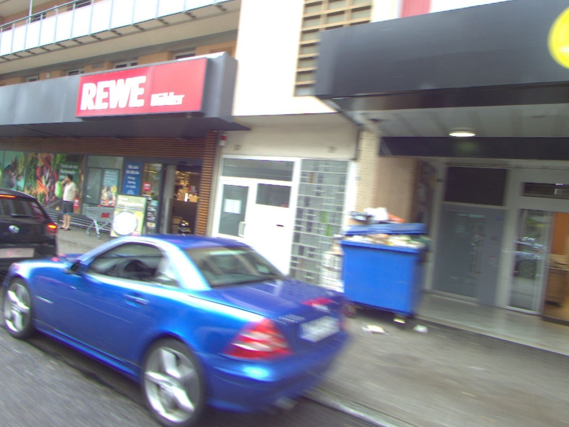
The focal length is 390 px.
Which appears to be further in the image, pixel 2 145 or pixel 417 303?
pixel 2 145

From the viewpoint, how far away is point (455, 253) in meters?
8.86

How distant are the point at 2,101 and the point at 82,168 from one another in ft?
10.8

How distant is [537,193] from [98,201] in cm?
1275

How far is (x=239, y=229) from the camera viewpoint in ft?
33.8

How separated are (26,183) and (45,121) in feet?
19.1

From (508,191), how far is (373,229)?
14.0 ft

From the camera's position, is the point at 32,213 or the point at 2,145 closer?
the point at 32,213

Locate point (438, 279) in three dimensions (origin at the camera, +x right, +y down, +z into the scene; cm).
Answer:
(360, 149, 903)

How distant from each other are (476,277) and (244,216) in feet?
19.0

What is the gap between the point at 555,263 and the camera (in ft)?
32.3

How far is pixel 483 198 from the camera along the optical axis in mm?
8591

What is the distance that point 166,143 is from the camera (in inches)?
450

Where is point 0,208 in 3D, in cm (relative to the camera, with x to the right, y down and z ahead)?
(-442, -8, 601)

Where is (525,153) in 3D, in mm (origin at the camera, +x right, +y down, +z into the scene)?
(3526, -839, 5643)

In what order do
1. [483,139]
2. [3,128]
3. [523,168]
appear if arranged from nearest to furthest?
[483,139] < [523,168] < [3,128]

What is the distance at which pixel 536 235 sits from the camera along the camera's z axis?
8271mm

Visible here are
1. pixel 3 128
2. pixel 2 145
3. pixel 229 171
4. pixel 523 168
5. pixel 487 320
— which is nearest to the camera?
pixel 487 320

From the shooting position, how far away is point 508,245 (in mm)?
8313

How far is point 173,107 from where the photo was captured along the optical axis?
8.40m

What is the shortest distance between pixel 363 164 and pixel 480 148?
1.91 metres

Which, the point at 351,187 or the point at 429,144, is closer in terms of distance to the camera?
the point at 429,144

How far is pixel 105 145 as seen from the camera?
13.1 metres
